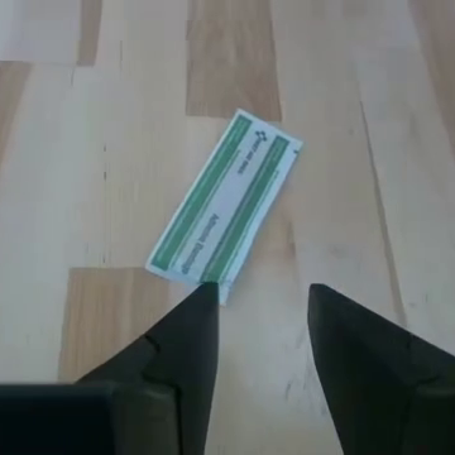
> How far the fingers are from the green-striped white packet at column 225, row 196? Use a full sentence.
From the end effector fingertips to the green-striped white packet at column 225, row 196 it is 7.8 cm.
